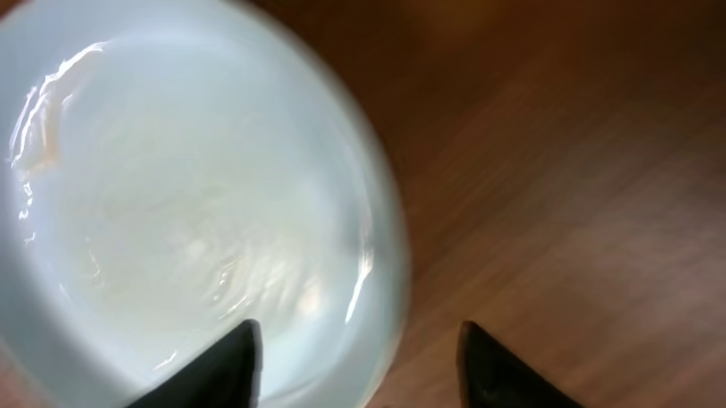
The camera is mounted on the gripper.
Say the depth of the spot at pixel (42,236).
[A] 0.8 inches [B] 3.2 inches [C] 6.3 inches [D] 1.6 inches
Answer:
C
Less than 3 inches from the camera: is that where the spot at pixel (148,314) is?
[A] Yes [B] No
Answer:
B
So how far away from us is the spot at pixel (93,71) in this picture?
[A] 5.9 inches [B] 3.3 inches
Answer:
A
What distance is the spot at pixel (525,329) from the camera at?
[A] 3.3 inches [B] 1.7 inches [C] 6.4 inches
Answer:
C
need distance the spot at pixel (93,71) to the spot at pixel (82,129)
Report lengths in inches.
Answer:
1.0 inches
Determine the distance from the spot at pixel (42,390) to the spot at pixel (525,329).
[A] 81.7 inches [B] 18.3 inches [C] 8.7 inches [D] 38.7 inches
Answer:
C
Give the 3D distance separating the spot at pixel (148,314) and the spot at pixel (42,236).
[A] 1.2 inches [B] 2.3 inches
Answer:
B
